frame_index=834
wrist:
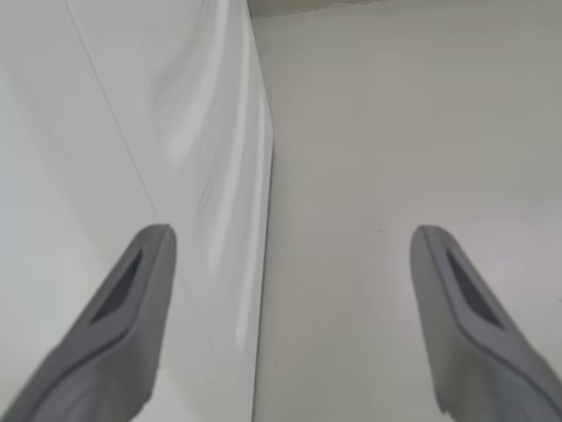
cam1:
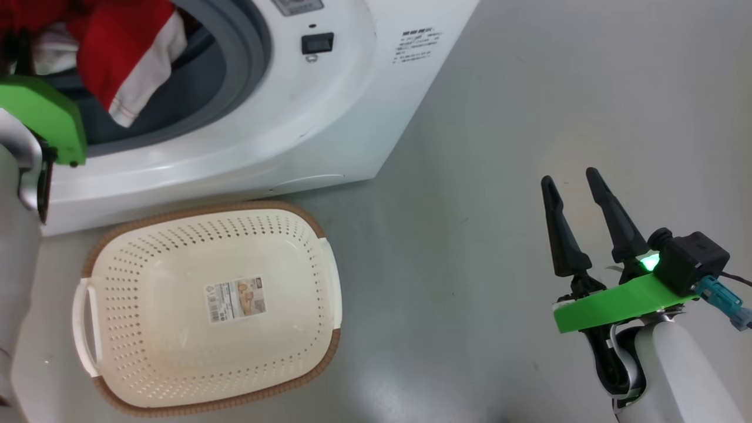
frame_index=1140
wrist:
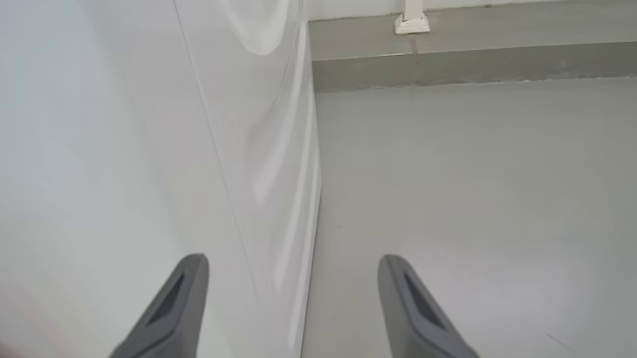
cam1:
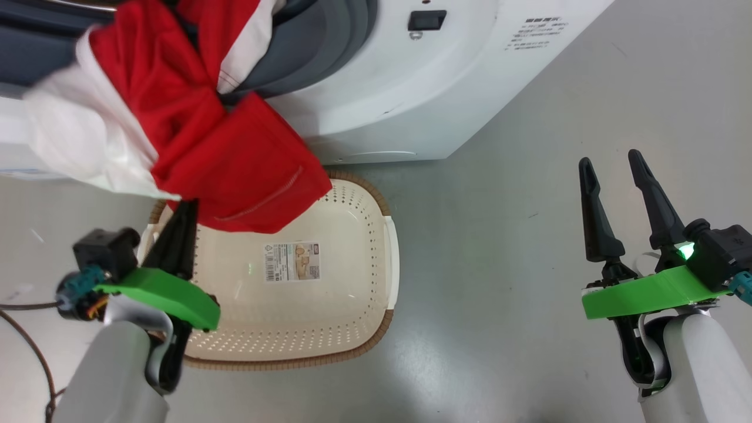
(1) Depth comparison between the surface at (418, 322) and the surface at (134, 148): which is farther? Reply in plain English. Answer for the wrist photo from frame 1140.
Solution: Of the surface at (418, 322) and the surface at (134, 148), the more distant from the viewpoint is the surface at (134, 148).
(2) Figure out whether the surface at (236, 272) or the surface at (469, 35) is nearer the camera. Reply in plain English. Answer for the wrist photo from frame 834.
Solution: Looking at the surface at (469, 35) and the surface at (236, 272), what sits nearer the lens is the surface at (236, 272).
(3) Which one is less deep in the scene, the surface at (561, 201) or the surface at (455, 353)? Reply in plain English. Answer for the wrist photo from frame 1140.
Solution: Between the surface at (455, 353) and the surface at (561, 201), the nearer to the camera turns out to be the surface at (455, 353).
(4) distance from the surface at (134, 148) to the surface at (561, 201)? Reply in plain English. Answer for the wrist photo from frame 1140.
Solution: Measured point to point, the surface at (134, 148) and the surface at (561, 201) are 637 mm apart.
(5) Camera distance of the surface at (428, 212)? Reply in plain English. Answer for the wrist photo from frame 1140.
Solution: Measured from the camera, the surface at (428, 212) is 641 mm away.
